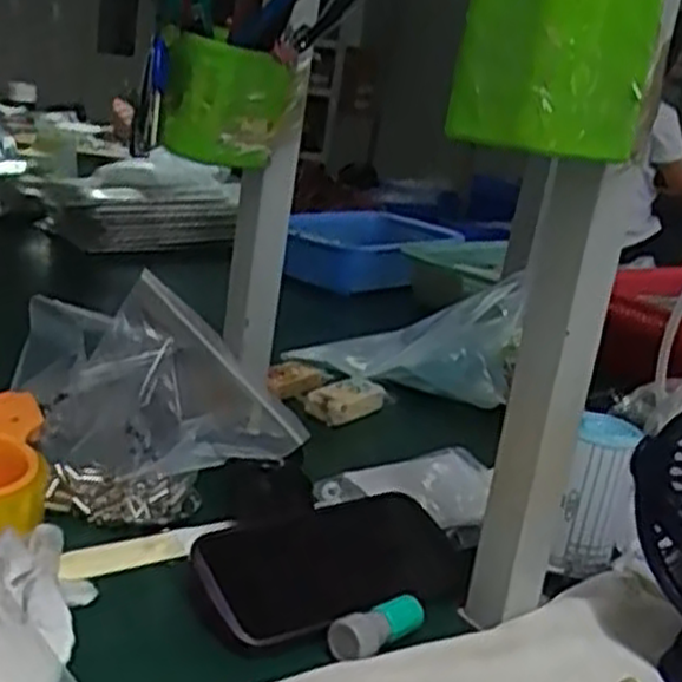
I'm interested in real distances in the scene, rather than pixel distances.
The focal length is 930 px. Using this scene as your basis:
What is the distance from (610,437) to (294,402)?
0.33 metres

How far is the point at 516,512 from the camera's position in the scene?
0.53 m

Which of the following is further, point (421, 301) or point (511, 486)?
point (421, 301)

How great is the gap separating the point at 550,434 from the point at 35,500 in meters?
0.31

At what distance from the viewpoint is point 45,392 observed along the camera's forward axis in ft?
2.34

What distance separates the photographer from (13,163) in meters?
1.86

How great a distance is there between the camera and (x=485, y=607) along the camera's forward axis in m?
0.54

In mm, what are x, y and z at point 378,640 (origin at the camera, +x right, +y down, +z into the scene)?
(20, 163, 507)

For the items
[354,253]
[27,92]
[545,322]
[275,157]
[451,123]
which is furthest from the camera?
[27,92]

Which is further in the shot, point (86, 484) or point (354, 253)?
point (354, 253)

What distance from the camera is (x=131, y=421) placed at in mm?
603

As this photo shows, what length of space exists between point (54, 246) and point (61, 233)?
41mm

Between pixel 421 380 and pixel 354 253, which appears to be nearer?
pixel 421 380

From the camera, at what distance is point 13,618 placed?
1.550 feet

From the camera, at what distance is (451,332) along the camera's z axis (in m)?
0.91

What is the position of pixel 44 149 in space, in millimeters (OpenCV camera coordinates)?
(-567, -366, 1759)

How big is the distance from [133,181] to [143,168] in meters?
0.03

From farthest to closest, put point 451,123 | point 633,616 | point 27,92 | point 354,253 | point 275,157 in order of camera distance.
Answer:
point 27,92
point 354,253
point 275,157
point 633,616
point 451,123

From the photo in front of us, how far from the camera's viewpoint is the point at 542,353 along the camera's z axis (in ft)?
1.63

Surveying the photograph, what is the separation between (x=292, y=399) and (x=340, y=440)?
0.201ft

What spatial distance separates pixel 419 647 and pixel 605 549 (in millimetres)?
186

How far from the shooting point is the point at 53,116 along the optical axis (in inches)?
108.83

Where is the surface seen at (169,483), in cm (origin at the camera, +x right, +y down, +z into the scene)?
(-11.3, 9.3, 60.7)
